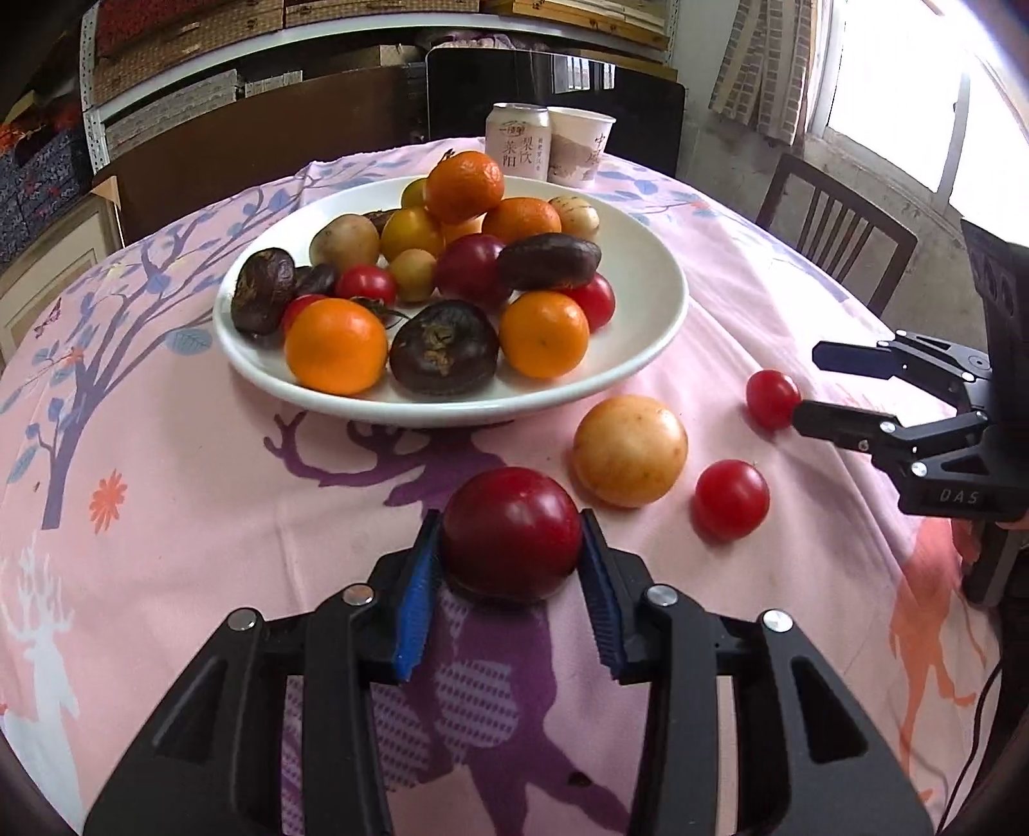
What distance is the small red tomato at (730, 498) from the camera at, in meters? 0.122 m
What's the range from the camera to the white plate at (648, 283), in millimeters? 203 mm
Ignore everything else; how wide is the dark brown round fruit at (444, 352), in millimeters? 42 mm
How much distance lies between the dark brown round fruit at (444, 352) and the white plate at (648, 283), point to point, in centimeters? 12.9 cm
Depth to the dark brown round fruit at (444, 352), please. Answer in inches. 5.7 in
